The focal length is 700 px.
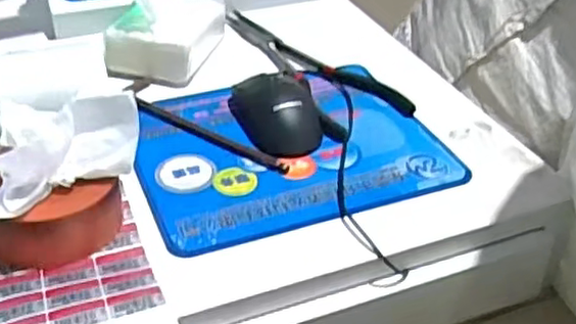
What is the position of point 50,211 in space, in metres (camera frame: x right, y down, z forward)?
(-0.159, 0.033, 0.465)

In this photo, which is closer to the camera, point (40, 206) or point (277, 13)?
point (40, 206)

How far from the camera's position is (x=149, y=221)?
0.523 meters

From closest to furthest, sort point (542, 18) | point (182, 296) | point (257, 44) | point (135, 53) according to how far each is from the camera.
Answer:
point (182, 296), point (135, 53), point (257, 44), point (542, 18)

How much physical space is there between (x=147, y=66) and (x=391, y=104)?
23.5 cm

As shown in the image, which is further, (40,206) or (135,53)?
(135,53)

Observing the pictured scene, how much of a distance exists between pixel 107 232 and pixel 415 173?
0.821 ft

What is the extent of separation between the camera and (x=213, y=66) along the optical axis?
0.710m

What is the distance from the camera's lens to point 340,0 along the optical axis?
33.36 inches

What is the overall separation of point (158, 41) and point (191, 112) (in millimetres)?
78

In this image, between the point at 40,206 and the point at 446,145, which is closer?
the point at 40,206

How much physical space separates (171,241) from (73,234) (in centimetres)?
6.9

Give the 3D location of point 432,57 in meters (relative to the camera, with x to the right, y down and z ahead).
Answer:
(0.205, -0.148, 0.995)

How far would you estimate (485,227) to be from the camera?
1.799 ft

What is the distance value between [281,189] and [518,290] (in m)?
0.214

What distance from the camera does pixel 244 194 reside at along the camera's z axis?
1.805 feet

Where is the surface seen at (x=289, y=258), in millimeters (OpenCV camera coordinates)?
(1, 67, 493)

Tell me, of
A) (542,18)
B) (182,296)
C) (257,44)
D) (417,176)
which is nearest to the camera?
(182,296)

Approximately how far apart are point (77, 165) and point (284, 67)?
0.280 m

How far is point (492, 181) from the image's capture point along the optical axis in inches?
23.18

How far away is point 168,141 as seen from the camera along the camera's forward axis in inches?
23.50

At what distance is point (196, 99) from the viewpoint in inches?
25.72

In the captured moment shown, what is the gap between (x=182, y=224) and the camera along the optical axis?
1.699ft
